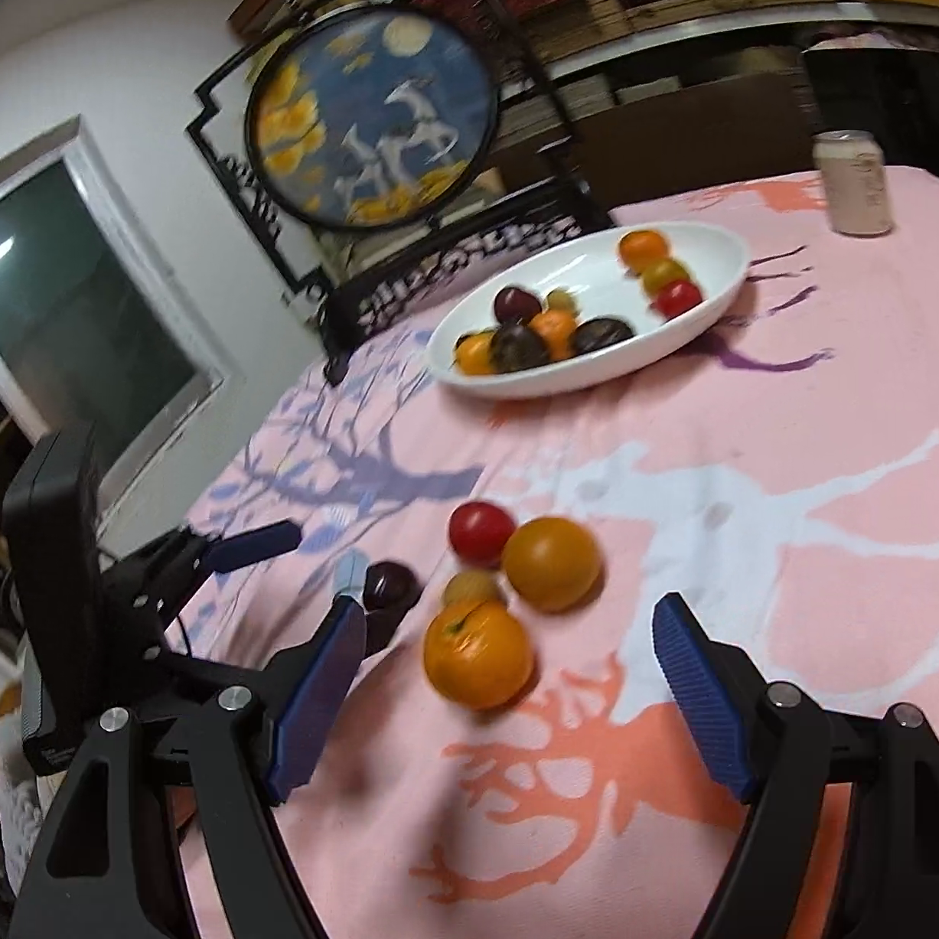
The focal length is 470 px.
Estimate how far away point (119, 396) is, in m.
1.011
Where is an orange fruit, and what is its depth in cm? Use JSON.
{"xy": [478, 650], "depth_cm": 14.9}
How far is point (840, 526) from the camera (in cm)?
14.6
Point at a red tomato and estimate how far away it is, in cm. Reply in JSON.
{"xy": [478, 529], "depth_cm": 20.7}
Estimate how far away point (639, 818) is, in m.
0.110
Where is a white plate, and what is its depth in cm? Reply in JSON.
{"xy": [585, 264], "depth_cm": 41.2}
